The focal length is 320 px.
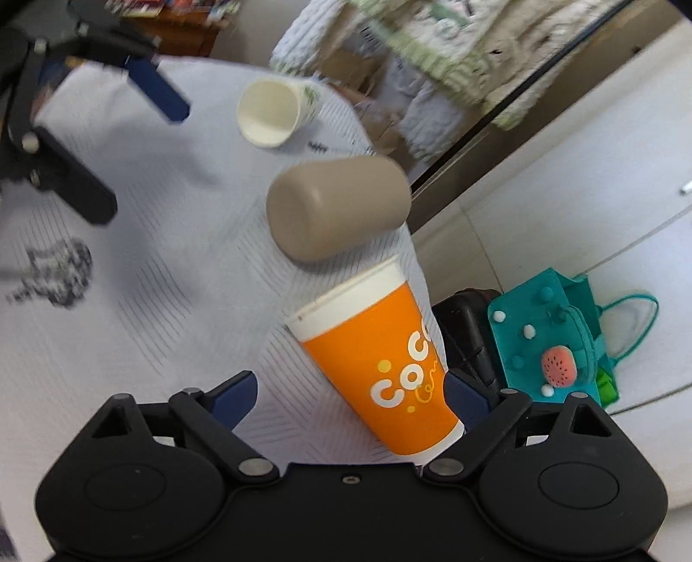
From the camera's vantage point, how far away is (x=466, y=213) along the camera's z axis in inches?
31.97

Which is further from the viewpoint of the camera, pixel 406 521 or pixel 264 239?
pixel 264 239

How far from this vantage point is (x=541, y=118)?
0.695 metres

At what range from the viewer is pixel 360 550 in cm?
3.7

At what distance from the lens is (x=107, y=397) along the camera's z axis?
14.4 centimetres

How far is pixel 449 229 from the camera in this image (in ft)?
2.847

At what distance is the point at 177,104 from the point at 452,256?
2.714ft

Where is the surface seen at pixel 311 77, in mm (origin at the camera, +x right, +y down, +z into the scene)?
(-118, -695, 808)

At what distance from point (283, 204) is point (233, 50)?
1374 millimetres

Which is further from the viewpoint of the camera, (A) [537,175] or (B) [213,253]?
(A) [537,175]

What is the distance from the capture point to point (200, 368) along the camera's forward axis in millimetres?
182

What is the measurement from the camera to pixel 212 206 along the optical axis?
22.9cm

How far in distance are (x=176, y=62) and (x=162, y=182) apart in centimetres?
21.0

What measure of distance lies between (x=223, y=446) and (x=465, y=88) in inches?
28.78

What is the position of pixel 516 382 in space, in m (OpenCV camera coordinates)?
(0.335, 0.158, 0.570)

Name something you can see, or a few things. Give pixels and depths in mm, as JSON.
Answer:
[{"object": "table", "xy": [130, 303], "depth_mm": 172}, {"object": "orange cup", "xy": [381, 368], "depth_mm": 182}]

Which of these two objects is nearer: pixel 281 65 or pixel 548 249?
pixel 548 249

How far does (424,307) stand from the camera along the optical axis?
1.005ft
